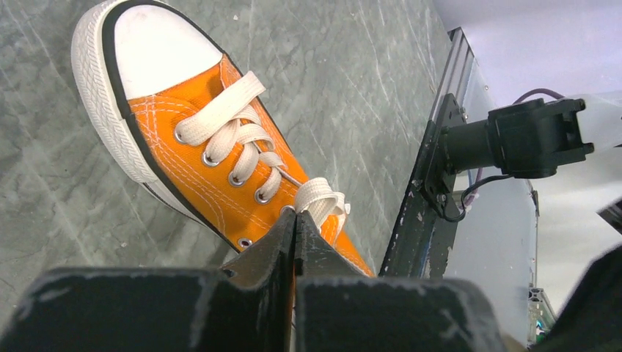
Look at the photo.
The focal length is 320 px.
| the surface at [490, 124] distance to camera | 38.6 centimeters |
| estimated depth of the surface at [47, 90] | 15.0 centimeters |
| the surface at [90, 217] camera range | 15.5 centimeters |
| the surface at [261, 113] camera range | 19.5 centimeters |
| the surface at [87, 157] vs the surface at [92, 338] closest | the surface at [92, 338] |
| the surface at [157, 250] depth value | 17.4 centimeters |
